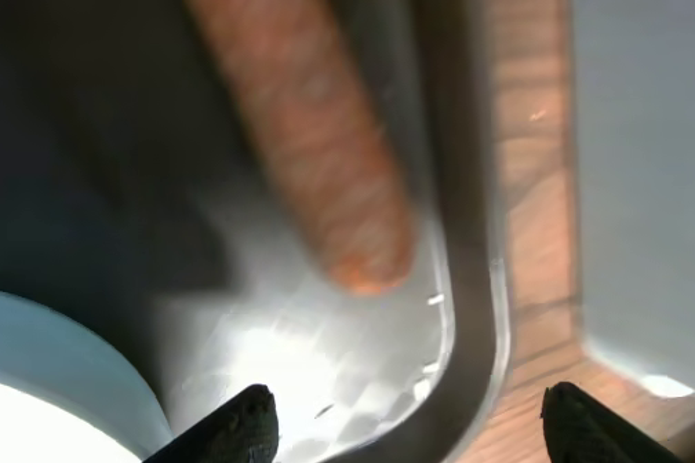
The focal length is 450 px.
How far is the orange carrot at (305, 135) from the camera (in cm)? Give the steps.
Actual span ≈ 2.6 cm
Edge pixels: (259, 157), (372, 105)
Apparent span = √((372 − 259)² + (157 − 105)²) = 124 px
Depth = focal length × actual span ÷ apparent span = 450 × 2.6 ÷ 124 = 9.4 cm
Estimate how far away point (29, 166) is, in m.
0.09
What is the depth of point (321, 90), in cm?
8.7
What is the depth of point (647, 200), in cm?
13.0
